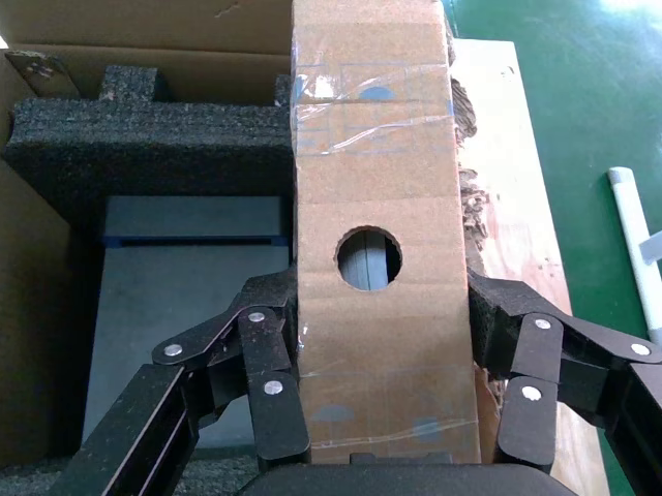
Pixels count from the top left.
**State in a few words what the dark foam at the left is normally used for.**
Cushioning items during shipping

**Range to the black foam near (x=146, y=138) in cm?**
Roughly 33.7 centimetres from the viewpoint.

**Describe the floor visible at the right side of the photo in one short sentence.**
The floor is smooth, shiny and green.

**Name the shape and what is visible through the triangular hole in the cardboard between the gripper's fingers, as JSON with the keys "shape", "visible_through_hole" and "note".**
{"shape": "round", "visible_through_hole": "a grey surface with a dark line", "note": "The hole is round, not triangular."}

